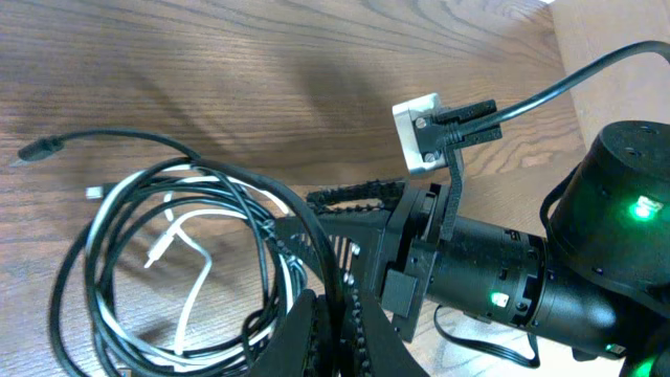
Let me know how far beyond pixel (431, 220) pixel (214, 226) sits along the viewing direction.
About 108 mm.
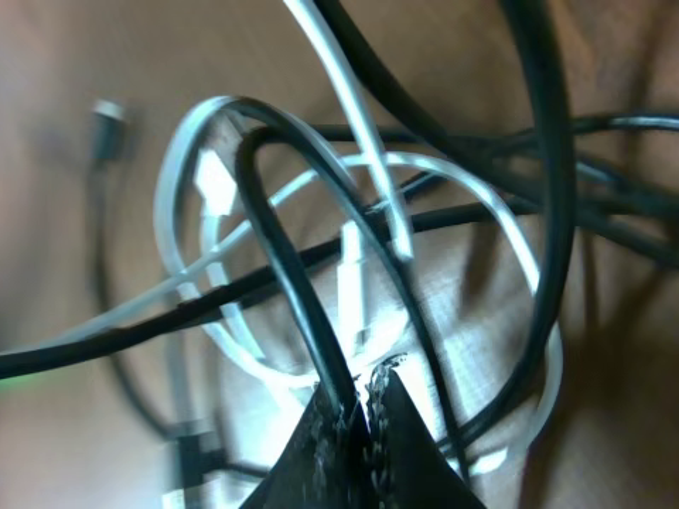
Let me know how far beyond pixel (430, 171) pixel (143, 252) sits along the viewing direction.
About 71 mm.
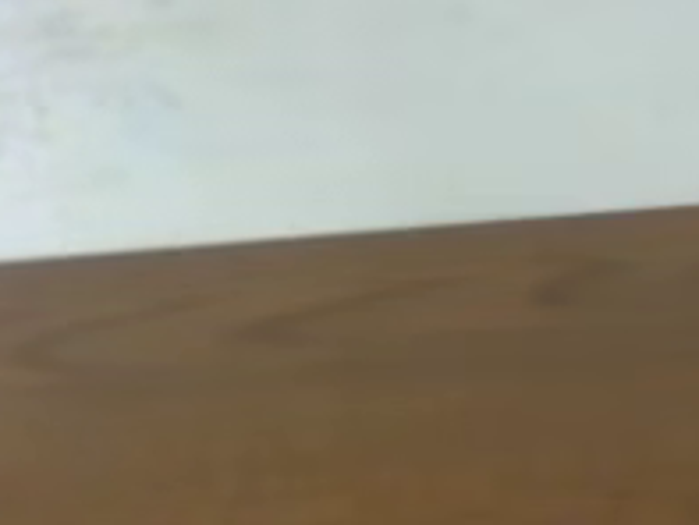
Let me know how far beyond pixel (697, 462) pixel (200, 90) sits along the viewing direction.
About 221 mm.
